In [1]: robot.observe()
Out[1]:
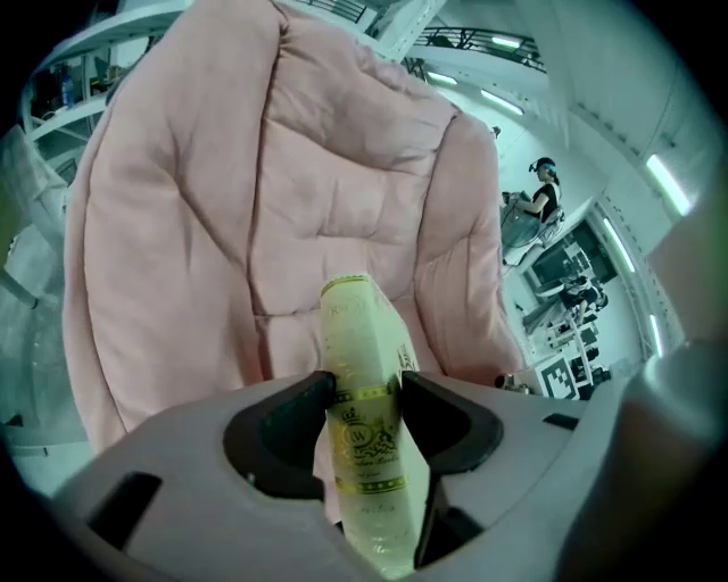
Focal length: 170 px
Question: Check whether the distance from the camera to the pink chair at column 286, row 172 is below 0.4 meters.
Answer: Yes

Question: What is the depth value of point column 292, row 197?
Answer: Point column 292, row 197 sits about 0.224 meters away.

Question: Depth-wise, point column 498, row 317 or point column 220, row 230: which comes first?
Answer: Point column 220, row 230, it seems.

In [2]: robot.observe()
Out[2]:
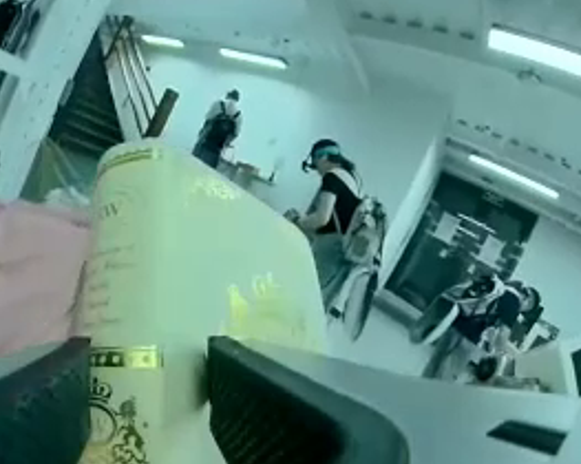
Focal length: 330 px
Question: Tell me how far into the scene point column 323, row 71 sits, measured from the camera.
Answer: Roughly 4.402 meters.

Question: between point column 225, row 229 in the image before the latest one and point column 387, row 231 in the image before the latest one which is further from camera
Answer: Looks like point column 387, row 231 in the image before the latest one.

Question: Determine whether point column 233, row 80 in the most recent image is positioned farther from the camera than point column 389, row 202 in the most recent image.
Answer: Yes

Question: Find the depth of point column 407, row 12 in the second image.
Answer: Maybe 2.692 meters.

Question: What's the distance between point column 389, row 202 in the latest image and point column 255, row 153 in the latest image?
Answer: I get 1.870 meters.

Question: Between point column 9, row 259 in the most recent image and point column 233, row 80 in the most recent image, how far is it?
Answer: 5.061 meters or so.

